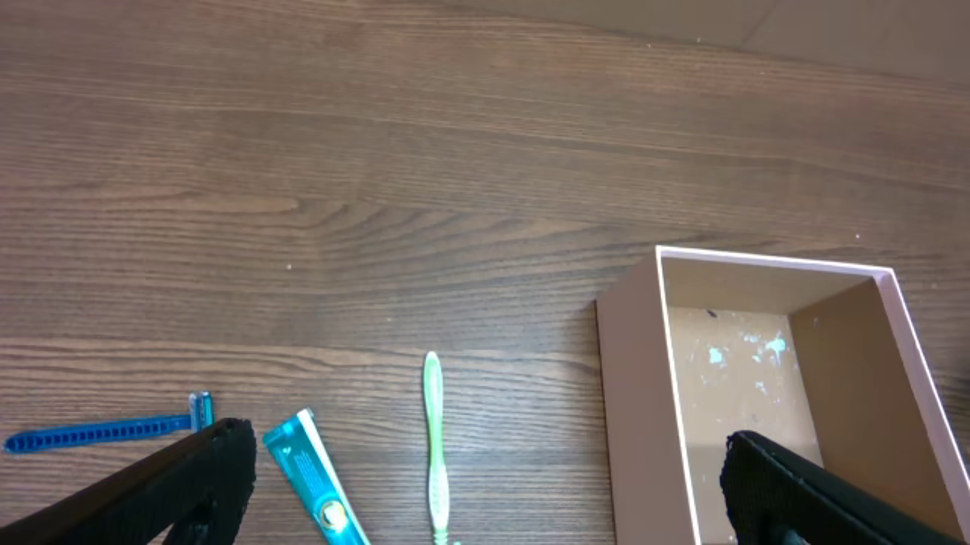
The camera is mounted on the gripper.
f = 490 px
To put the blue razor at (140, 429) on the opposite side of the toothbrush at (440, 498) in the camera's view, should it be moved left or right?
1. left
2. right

2

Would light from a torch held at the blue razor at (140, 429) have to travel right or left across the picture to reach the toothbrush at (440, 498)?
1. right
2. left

1

